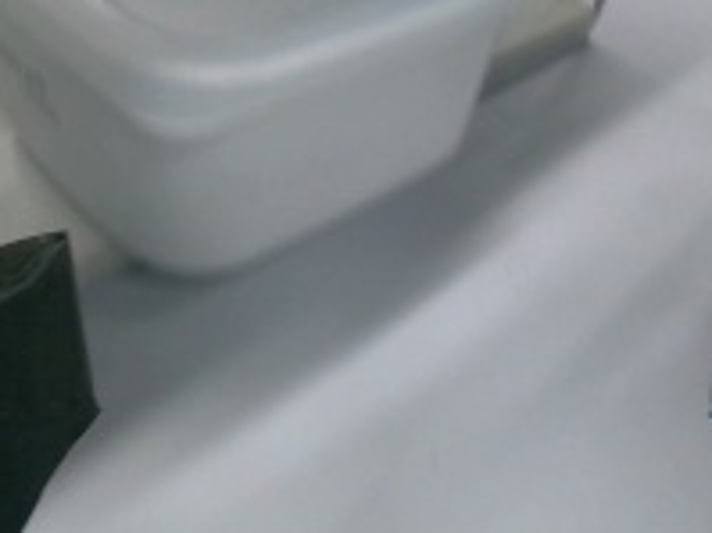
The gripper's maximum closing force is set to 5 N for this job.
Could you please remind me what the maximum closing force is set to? The maximum closing force is set to 5 N.
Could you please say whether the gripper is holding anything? The gripper doesn't appear to be holding anything in this view.
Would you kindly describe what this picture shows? It is a slightly blurry close-up of a smooth, white, round-cornered tub-like object casting a soft shadow on a pale surface, with a dark piece at the left edge and part of a beige object behind the tub.
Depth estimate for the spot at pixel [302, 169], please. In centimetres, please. ~18.9 cm
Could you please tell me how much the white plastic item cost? I'm sorry, but I can't tell its price from a photo.
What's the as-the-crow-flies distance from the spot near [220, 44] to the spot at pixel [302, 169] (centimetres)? ~4.4 cm
